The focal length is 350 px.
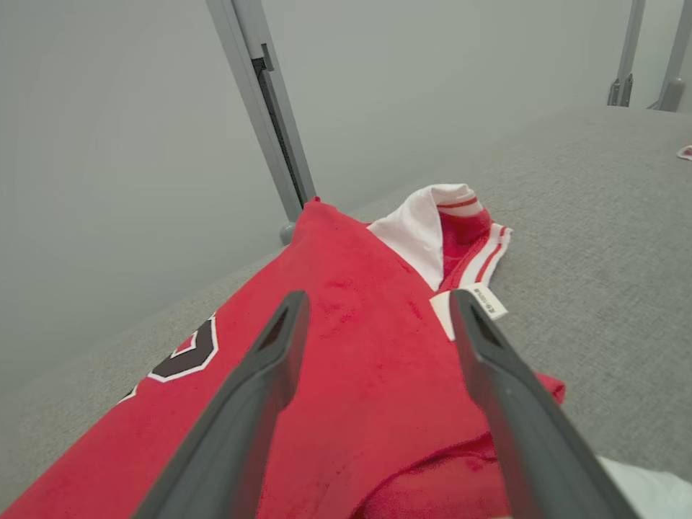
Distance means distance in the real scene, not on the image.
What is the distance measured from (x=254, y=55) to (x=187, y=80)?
9.9cm

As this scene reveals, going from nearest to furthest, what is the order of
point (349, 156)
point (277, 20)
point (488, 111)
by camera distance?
point (277, 20) < point (349, 156) < point (488, 111)

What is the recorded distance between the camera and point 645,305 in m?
0.181

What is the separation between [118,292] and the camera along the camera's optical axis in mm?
516

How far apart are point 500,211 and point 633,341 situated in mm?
153

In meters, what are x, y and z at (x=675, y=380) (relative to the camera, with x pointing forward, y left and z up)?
(0.146, -0.152, -0.057)

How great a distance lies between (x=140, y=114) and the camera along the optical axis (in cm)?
44.4

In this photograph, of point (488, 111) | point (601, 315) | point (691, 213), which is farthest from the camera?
point (488, 111)

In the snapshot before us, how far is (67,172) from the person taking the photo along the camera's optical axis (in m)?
0.432

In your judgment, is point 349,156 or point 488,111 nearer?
point 349,156

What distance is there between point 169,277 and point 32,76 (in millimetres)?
278

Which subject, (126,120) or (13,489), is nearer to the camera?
(13,489)

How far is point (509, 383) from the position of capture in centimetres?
6.6

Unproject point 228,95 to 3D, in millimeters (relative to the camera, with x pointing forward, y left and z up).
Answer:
(487, 155, 218)

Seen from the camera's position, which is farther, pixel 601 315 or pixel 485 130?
pixel 485 130

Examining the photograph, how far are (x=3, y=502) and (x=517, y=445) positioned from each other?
251 millimetres

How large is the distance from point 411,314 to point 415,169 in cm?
58.1

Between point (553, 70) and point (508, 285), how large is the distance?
33.69 inches

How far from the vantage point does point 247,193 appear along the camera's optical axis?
1.818 ft

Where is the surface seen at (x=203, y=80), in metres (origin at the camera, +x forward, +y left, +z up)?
(0.465, 0.179, 0.226)

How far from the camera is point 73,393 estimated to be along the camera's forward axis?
0.243 meters

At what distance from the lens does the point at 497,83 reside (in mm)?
733

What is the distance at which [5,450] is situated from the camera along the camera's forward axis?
216 mm
